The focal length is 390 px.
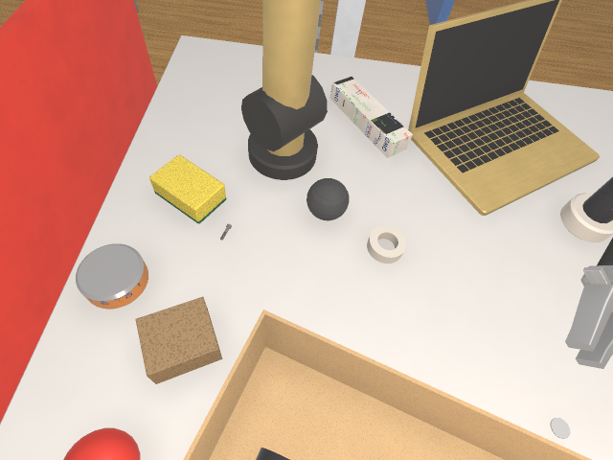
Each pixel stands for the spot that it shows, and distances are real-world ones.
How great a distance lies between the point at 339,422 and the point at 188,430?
17.8cm

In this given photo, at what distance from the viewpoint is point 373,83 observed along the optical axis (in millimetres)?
836

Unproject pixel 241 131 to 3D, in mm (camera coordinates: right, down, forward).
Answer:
(-120, -182, 724)

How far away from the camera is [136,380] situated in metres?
0.477

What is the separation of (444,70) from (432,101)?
0.182ft

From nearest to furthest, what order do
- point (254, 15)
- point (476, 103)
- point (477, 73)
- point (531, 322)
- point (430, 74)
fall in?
point (531, 322) → point (430, 74) → point (477, 73) → point (476, 103) → point (254, 15)

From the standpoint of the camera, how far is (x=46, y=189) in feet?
2.025

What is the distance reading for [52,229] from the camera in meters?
0.644

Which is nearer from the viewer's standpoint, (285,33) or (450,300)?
(285,33)

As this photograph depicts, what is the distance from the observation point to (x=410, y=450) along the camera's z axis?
0.458m

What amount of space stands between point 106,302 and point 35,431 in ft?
0.510

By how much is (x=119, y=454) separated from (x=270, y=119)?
1.454 ft

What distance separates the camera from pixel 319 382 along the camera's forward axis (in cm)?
49.1

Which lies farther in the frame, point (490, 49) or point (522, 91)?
point (522, 91)

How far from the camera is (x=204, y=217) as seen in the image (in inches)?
23.92

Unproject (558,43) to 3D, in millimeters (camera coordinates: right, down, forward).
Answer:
(1410, -1041, 2176)

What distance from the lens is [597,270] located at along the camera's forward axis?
1.274ft

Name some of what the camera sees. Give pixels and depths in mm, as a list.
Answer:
- coin (559,427): 487 mm
- ball (328,199): 579 mm
- box (371,116): 720 mm
